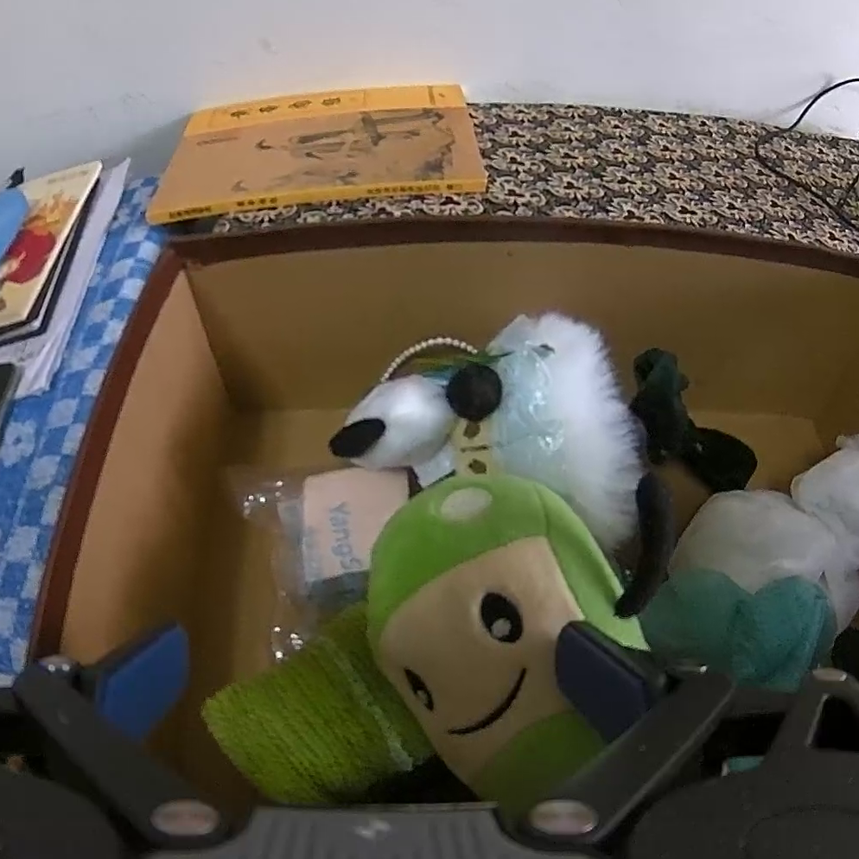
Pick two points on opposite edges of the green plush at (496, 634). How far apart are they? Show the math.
Real size ≈ 6.7 cm
Edges: (403, 697), (608, 560)
Apparent size = √((608 − 403)² + (697 − 560)²) = 247 px
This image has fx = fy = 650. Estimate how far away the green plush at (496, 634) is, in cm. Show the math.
Depth = focal length × real size ÷ apparent size = 650 × 6.7 ÷ 247 = 17.6 cm
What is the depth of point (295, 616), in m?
0.243
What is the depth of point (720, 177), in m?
0.432
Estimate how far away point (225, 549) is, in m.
0.269
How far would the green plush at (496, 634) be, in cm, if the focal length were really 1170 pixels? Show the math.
Depth = focal length × real size ÷ apparent size = 1170 × 6.7 ÷ 247 = 31.7 cm
